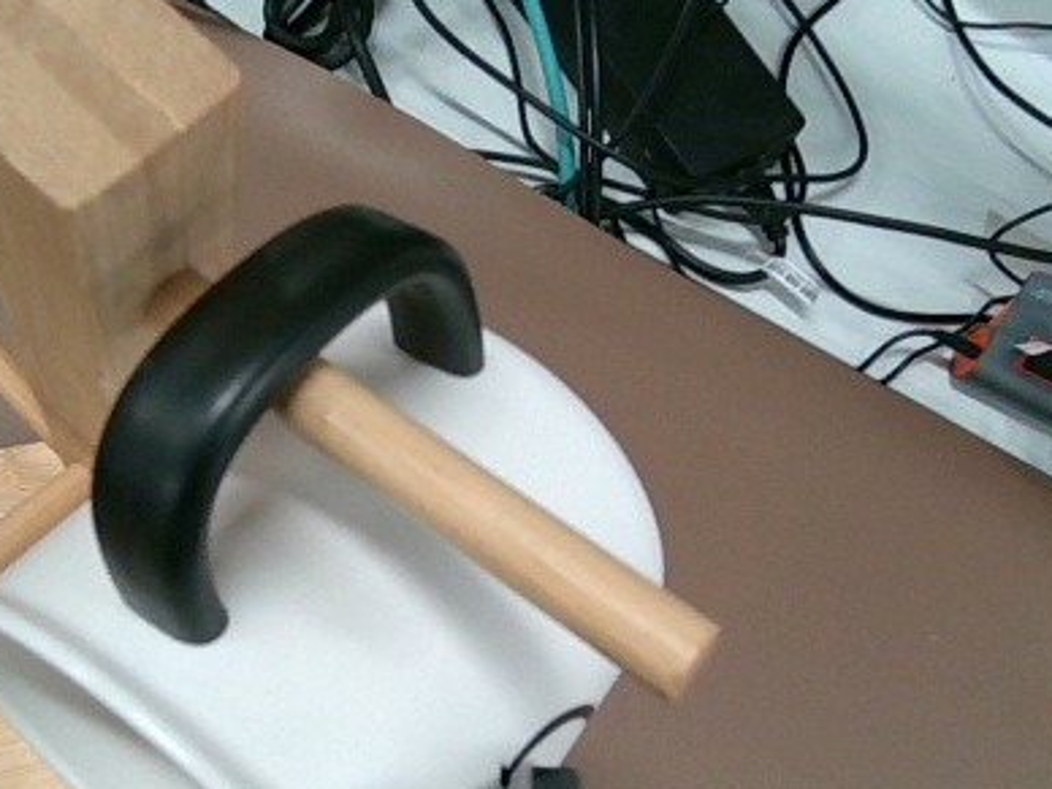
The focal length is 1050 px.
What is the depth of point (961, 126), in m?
0.624
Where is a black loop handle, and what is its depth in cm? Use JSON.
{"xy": [258, 326], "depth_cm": 11.6}
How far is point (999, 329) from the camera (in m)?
0.538
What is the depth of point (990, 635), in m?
0.511
